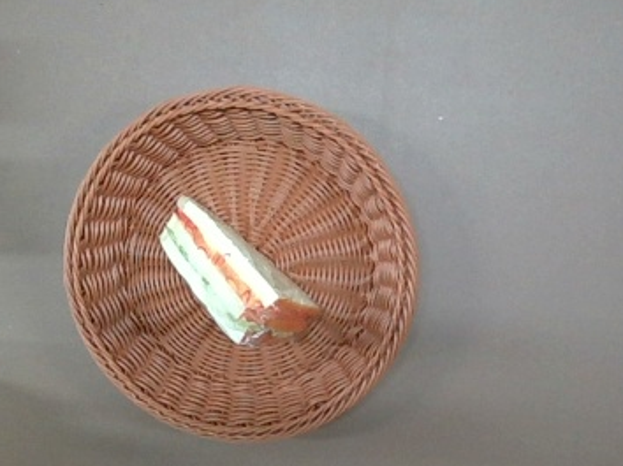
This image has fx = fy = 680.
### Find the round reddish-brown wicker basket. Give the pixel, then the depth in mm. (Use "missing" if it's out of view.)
(x=127, y=345), 604 millimeters

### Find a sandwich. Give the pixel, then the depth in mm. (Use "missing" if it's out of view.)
(x=236, y=273), 515 millimeters

